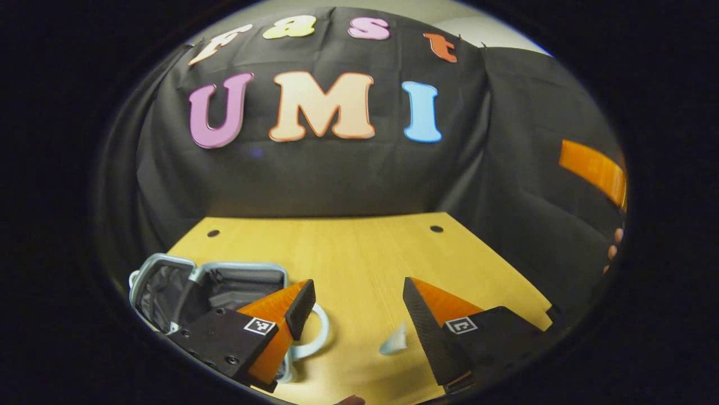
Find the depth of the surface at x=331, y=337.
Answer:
That's 0.237 meters.
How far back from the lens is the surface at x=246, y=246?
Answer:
About 0.469 meters.
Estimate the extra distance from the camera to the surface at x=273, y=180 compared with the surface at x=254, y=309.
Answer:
About 0.493 meters further away.
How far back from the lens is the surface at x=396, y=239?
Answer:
Close to 0.562 meters.
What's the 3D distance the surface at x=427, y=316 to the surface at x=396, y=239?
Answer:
Roughly 0.493 meters in a straight line.
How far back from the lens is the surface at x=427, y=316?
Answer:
It's roughly 0.079 meters from the lens.
